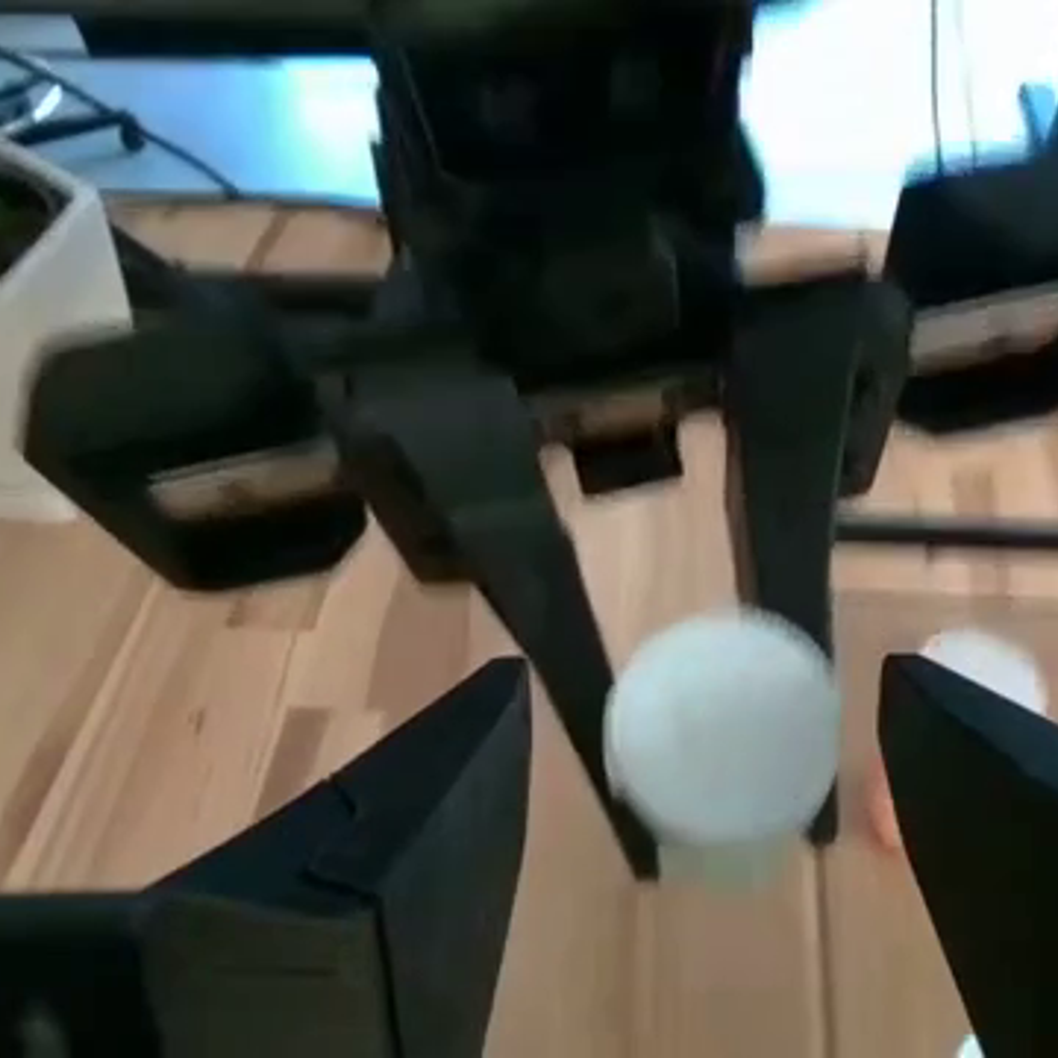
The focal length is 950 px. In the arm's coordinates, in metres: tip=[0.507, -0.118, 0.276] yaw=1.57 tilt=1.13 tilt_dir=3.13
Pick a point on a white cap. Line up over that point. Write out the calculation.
White cap: pixel (724, 695)
Where the gripper would land: (719, 692)
Gap right in the picture ≈ 0.001 m
Gap up in the picture ≈ 0.001 m
Picture right, in the arm's axes = (cos(yaw), sin(yaw)) = (cos(1.57), sin(1.57)) = (0.001, 1.000)
Picture up, in the arm's axes = (-sin(yaw), cos(yaw)) = (-1.000, 0.001)
Move = gap right * picture right + gap up * picture up = 0.001 * (0.001, 1.000) + 0.001 * (-1.000, 0.001) = (-0.001, 0.001) m
Goal = tip + move = (0.507, -0.118) + (-0.001, 0.001) = (0.506, -0.117) m
Distance to move = sqrt((-0.001)^2 + 0.001^2) = 0.001 m
Already lined up (within 0.02 m)? 0.001 < 0.02, so yes
